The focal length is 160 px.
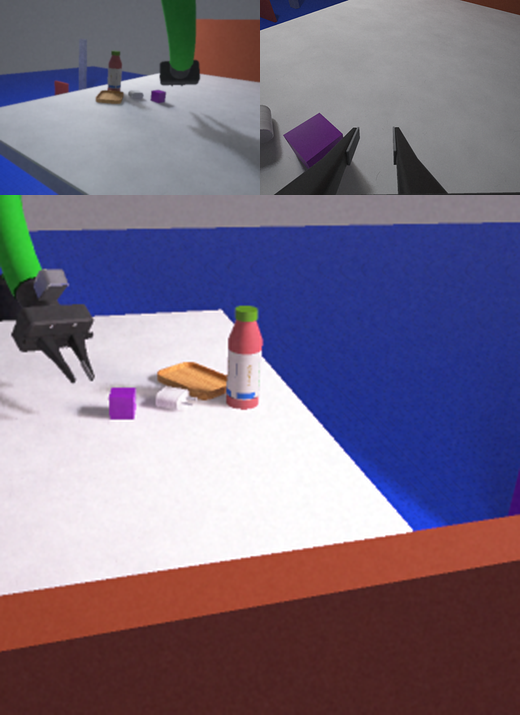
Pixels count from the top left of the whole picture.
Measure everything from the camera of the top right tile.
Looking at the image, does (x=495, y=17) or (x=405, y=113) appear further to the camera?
(x=495, y=17)

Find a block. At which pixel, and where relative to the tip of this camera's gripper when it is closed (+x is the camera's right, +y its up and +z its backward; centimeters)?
(313,139), offset (-5.2, -1.0, -1.9)

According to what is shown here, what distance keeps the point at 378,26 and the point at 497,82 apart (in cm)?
27.4

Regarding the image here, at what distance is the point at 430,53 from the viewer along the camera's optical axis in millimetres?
319

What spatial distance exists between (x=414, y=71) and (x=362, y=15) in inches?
9.62

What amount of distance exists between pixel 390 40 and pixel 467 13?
0.368 m

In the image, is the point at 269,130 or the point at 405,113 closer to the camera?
the point at 269,130

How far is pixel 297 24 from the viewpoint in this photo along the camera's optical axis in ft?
1.106

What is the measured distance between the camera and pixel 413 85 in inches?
9.64

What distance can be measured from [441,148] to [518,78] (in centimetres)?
23.2

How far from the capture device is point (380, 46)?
0.315 meters

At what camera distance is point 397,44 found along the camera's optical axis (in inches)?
13.00

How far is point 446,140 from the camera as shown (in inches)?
7.22

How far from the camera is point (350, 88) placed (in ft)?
0.733

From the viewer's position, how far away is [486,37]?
0.416 m

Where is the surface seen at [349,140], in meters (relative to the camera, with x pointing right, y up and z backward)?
(-0.023, -0.024, -0.093)

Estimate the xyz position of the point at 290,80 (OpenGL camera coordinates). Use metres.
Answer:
(-0.134, 0.023, -0.221)

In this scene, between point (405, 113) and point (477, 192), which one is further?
point (405, 113)
